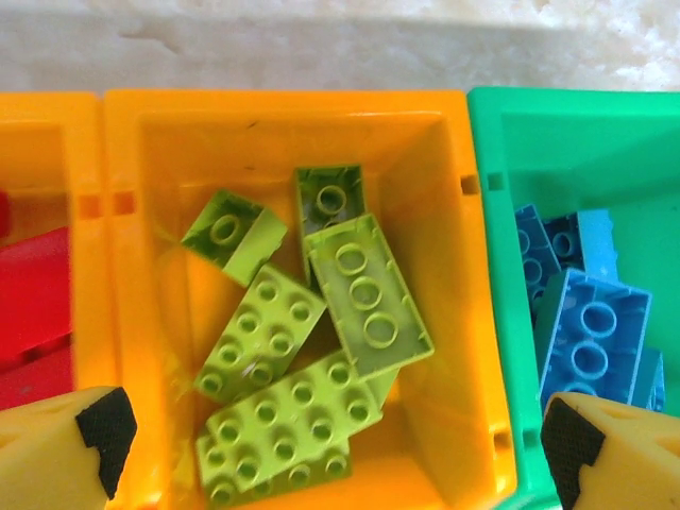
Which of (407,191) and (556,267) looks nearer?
(407,191)

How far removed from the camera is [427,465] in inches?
7.31

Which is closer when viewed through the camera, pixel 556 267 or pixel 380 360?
pixel 380 360

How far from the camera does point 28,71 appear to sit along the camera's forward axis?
0.624 feet

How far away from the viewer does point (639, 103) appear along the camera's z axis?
164mm

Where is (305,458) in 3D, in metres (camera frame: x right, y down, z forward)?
(-0.012, 0.086, 0.178)

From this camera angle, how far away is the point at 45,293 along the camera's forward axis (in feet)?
0.505

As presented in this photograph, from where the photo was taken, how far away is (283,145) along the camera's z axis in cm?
15.6

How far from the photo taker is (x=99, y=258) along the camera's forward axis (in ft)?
0.392

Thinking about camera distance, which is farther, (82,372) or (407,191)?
(407,191)

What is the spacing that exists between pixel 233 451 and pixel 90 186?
0.366 feet

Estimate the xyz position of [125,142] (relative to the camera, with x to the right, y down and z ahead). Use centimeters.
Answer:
(-6.1, -3.4, 12.2)

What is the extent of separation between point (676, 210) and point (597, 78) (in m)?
0.108

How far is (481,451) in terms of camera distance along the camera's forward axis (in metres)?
0.144

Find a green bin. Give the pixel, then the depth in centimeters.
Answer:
[508, 268], 14.5 centimeters

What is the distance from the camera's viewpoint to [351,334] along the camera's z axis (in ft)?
0.540

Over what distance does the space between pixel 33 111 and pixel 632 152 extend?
0.241 metres

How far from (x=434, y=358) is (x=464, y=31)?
0.190 m
